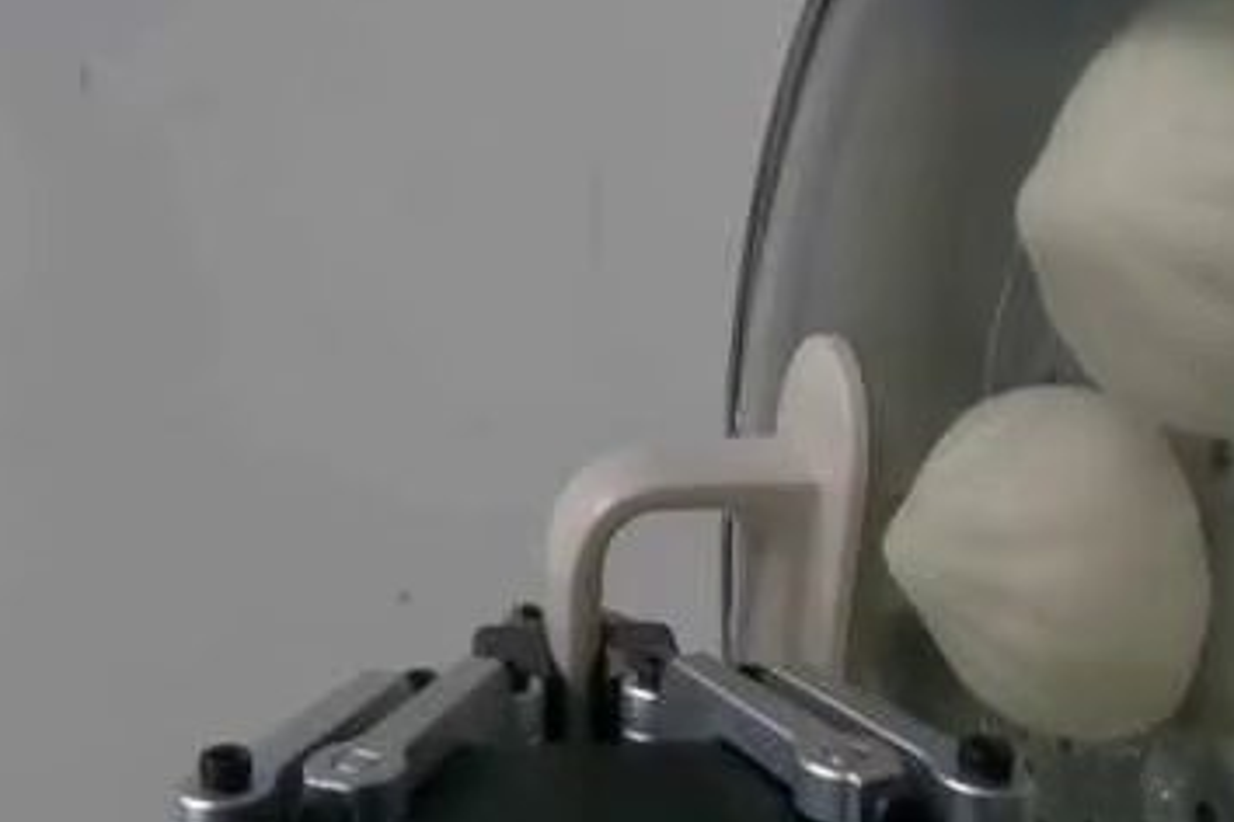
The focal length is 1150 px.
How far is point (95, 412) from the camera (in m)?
0.497
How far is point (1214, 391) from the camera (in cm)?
18.2
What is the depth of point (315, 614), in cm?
51.2
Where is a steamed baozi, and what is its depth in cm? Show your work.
Position in the image: (1044, 541)
Edges: (966, 413), (1163, 717)
Span in pixels = √((1163 - 966)² + (717 - 413)²) = 362 px
Physical span ≈ 7.3 cm
Depth = focal length · physical span / span in pixels = 1150 · 7.3 / 362 = 23.2 cm
